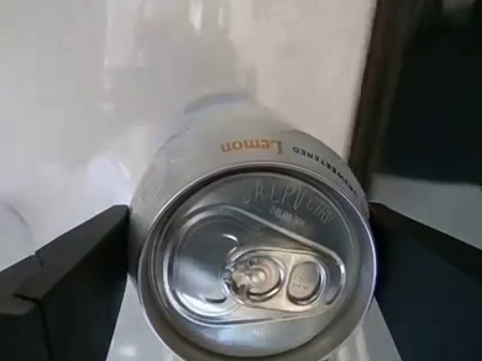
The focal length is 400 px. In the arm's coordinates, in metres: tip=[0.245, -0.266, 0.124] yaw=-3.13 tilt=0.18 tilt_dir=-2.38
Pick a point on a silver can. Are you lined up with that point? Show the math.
Silver can: at (249, 262)
Going straight down, the gripper lands at: (252, 224)
Gap right in the image ≈ -0.005 m
Gap up in the image ≈ 0.000 m
Image right, in the arm's axes = (cos(yaw), sin(yaw)) = (cos(-3.13), sin(-3.13)) = (-1.000, -0.012)
Image up, in the arm's axes = (-sin(yaw), cos(yaw)) = (0.012, -1.000)
Move = gap right * image right + gap up * image up = -0.005 * (-1.000, -0.012) + 0.000 * (0.012, -1.000) = (0.005, 0.000) m
Goal = tip + move = (0.245, -0.266) + (0.005, 0.000) = (0.250, -0.266) m
Distance to move = sqrt(0.005^2 + 0.000^2) = 0.005 m
Lined up (within 0.02 m)? 0.005 < 0.02, so yes
